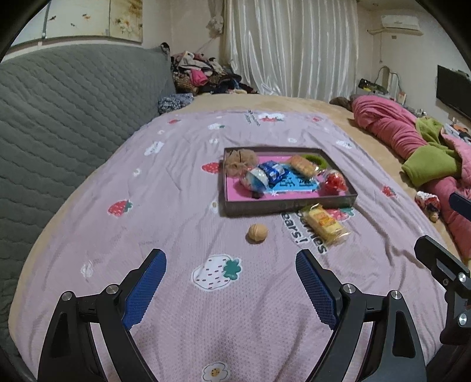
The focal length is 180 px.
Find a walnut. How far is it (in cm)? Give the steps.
Pixel: (258, 233)
Edge pixels: (249, 228), (266, 237)
Apparent size = √((266 - 249)² + (237 - 228)²) = 19 px
Physical size ≈ 3.3 cm
Distance = focal length × physical size / apparent size = 180 × 3.3 / 19 = 31.3 cm
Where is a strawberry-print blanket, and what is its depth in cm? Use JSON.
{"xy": [182, 188], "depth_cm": 40.8}
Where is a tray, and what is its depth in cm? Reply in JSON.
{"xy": [288, 204], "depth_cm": 34.7}
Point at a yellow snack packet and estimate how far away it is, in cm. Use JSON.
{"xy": [324, 223], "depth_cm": 29.0}
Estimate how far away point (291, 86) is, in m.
2.175
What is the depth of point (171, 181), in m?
0.425
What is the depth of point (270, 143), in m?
0.566
